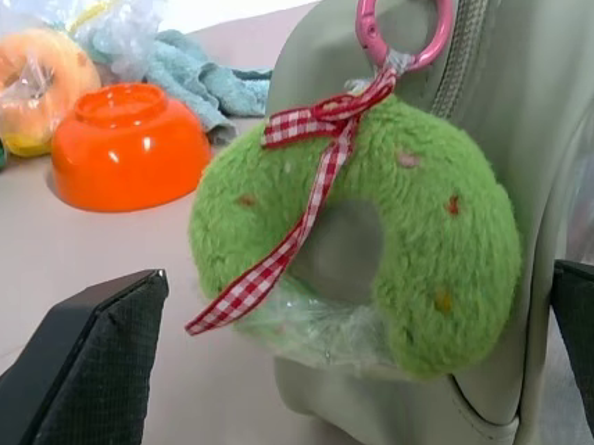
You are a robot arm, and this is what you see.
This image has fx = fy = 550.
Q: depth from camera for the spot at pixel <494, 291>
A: Maybe 91 mm.
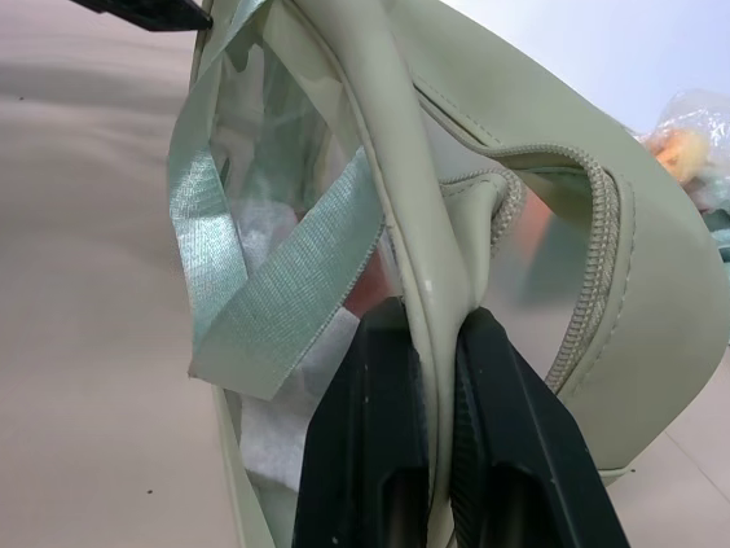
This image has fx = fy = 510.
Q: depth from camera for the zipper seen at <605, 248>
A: Maybe 85 mm.
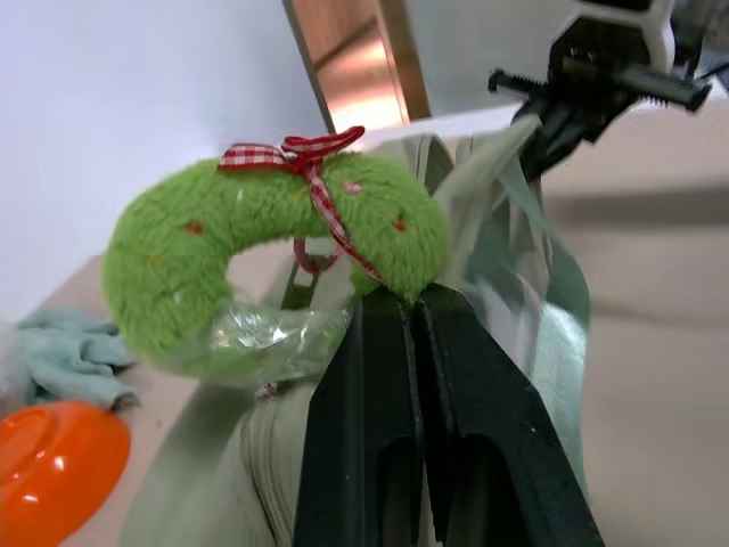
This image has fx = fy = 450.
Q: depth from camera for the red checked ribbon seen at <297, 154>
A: Maybe 97 mm.
